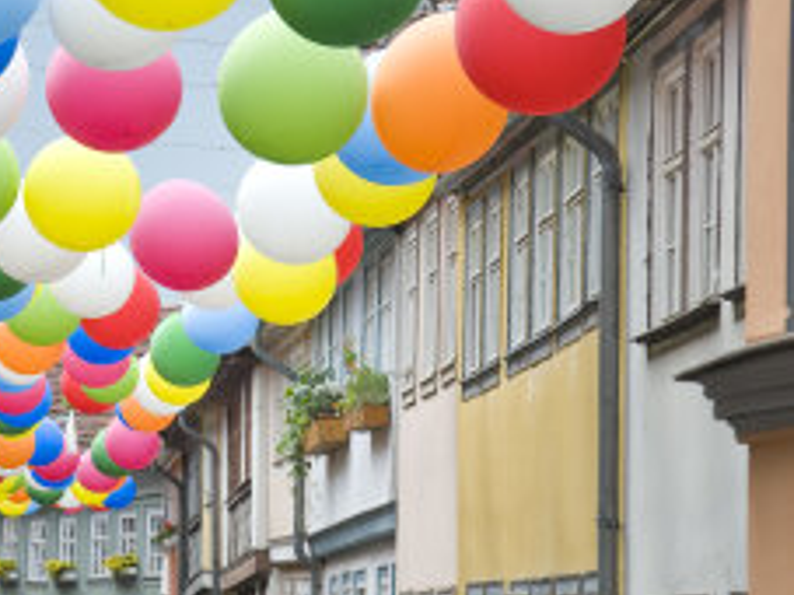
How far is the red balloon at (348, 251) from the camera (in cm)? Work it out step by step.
Edges: (363, 231), (336, 276)
Real span ≈ 29.0 cm
Span in the image = √((363 - 336)² + (276 - 231)²) = 52 px
Focal length ≈ 2660 px
Distance from the camera = focal length · real span / span in the image = 2660 · 29.0 / 52 = 1483.5 cm
